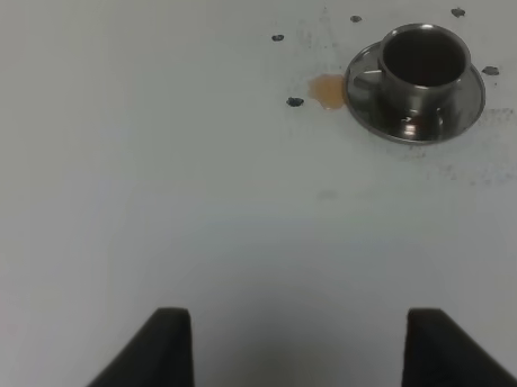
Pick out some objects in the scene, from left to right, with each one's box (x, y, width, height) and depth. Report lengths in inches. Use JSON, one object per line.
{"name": "metal saucer", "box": [344, 43, 141, 102], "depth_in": 17.8}
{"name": "metal cup", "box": [378, 24, 93, 91], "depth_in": 16.8}

